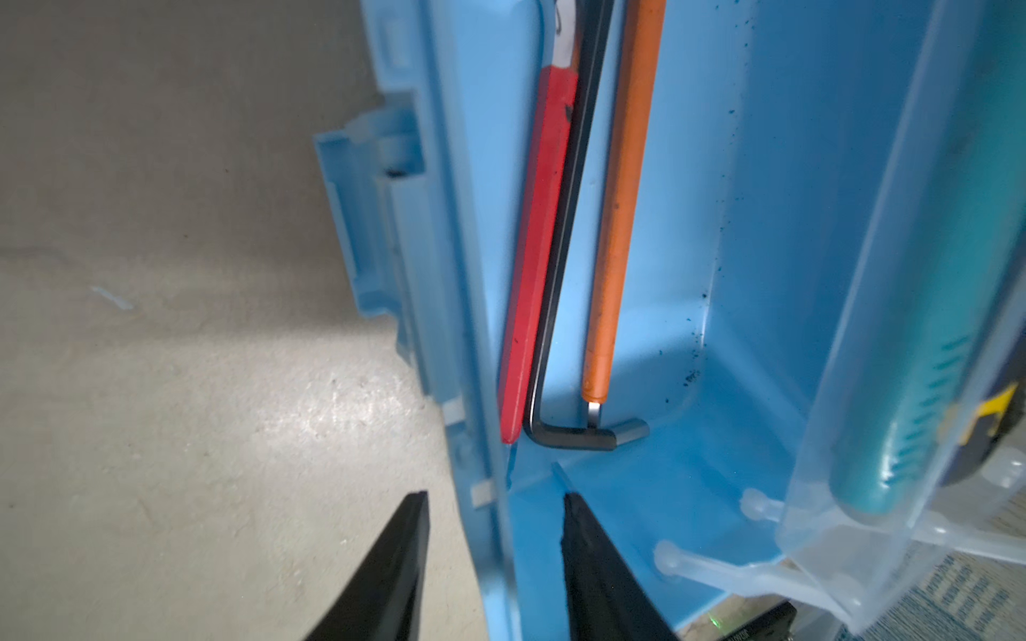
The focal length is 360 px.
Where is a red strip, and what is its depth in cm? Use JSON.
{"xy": [557, 81], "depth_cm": 11.1}
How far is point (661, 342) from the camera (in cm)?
17.4
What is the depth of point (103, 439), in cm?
10.6
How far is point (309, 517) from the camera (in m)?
0.141
